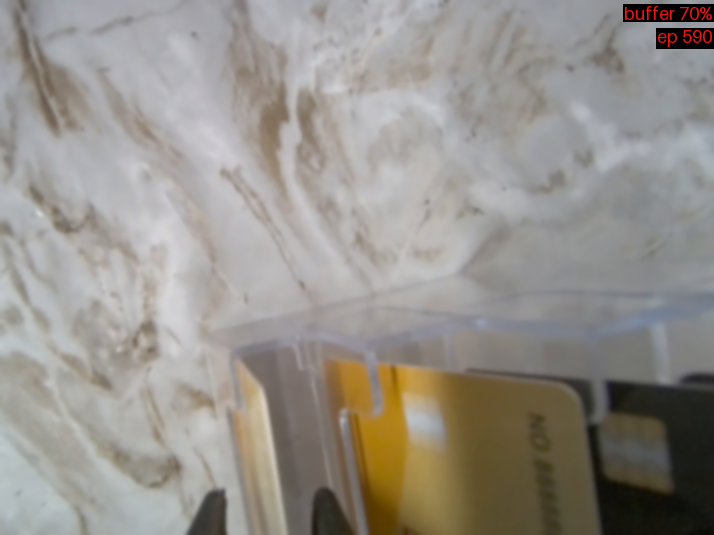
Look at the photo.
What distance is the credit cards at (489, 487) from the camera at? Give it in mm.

79 millimeters

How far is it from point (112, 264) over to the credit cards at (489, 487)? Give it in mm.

103 millimeters

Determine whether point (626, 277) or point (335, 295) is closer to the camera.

point (335, 295)

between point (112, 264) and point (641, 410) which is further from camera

point (112, 264)

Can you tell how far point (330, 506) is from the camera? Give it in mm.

87 millimeters

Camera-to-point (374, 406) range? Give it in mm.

92 millimeters

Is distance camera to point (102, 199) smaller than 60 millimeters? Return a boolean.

false

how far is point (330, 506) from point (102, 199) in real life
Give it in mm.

94 millimeters

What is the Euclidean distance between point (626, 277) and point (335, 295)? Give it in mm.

105 millimeters

